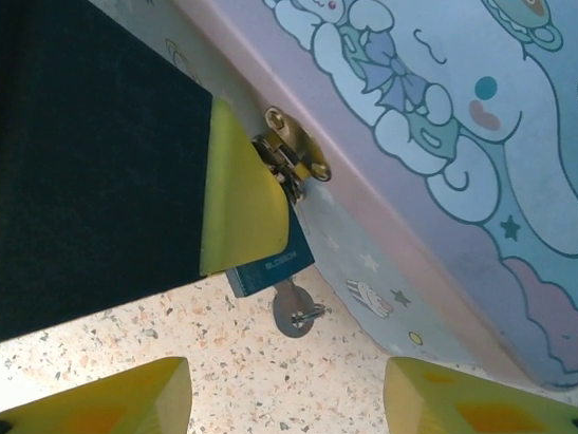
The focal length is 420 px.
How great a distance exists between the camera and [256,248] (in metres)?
0.091

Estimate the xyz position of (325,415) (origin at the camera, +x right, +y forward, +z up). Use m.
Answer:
(0.017, 0.183, -0.089)

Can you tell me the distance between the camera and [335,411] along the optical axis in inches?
7.25

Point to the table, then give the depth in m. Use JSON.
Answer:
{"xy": [206, 325], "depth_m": 0.181}

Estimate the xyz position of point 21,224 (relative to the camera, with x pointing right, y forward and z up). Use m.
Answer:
(-0.037, 0.056, -0.001)

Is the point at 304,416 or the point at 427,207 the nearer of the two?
the point at 427,207

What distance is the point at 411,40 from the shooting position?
10.0 cm

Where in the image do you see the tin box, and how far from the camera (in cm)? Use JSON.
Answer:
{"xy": [439, 125], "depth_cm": 9.7}

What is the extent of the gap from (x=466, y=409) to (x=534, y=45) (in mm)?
90

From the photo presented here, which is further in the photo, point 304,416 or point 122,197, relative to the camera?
point 304,416

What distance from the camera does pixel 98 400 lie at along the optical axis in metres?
0.070

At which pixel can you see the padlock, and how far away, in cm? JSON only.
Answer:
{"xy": [272, 264], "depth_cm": 10.6}

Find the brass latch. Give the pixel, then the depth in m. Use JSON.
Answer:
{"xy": [297, 152], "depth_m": 0.106}

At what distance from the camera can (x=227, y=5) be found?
0.311 ft

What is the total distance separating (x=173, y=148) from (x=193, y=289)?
0.119 meters

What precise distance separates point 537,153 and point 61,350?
187 millimetres

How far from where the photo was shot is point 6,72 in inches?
2.43

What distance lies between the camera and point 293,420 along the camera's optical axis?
18.1cm

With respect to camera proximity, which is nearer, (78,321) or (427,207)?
(427,207)

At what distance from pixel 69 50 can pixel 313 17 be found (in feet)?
0.184

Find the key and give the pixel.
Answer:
[295, 310]

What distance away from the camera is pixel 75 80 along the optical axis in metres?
0.065
